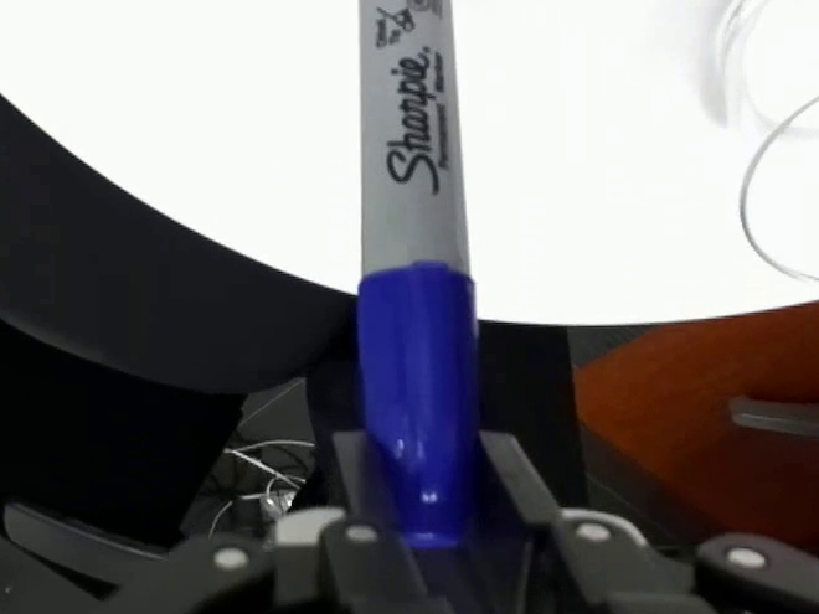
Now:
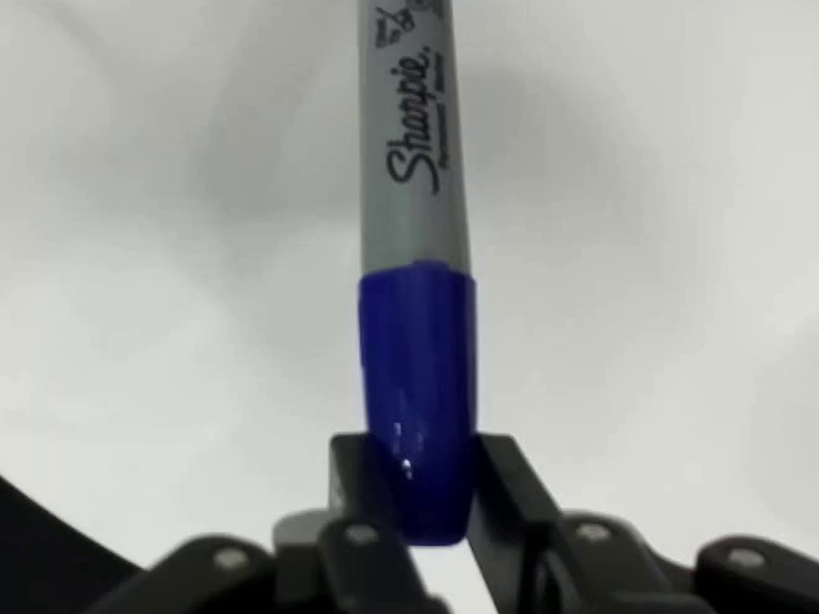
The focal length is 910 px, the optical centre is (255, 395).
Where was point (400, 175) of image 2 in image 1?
moved
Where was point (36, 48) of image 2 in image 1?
out of view
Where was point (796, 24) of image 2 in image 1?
out of view
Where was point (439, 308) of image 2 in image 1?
moved
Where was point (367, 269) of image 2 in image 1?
moved
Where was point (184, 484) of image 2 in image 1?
[97, 61]
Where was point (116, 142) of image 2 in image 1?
out of view
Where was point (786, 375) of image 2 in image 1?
[638, 20]
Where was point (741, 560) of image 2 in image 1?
on the gripper
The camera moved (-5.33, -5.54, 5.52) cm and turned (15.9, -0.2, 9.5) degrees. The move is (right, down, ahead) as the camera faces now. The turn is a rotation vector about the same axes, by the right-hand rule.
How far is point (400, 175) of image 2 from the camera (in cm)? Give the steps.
Match in image 1: it moved, so can't triangulate
Depth by eye: about 17.5 cm
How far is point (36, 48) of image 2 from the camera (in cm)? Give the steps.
Match in image 1: out of view, so can't triangulate
Depth by eye: about 27.6 cm
